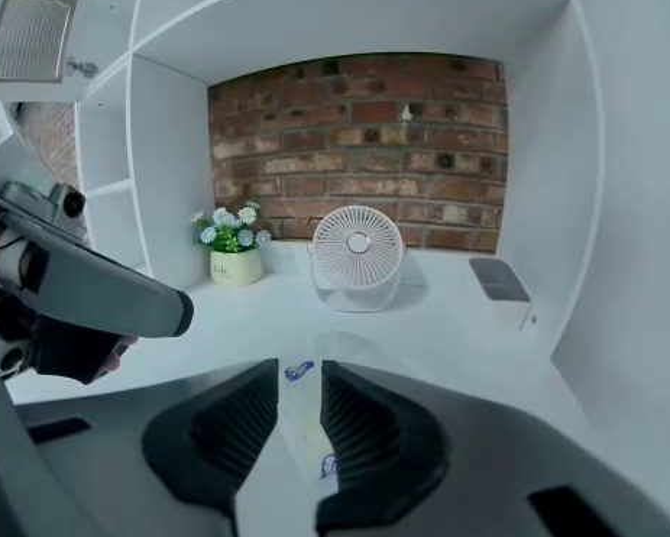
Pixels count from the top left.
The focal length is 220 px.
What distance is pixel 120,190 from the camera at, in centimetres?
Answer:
32.0 centimetres
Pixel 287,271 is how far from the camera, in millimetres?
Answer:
545 millimetres
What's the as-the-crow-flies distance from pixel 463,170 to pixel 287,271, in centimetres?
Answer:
49.7 centimetres
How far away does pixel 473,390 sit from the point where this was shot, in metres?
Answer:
0.256 metres
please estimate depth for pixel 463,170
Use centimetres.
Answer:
46.1 centimetres
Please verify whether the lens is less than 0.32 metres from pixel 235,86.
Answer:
no
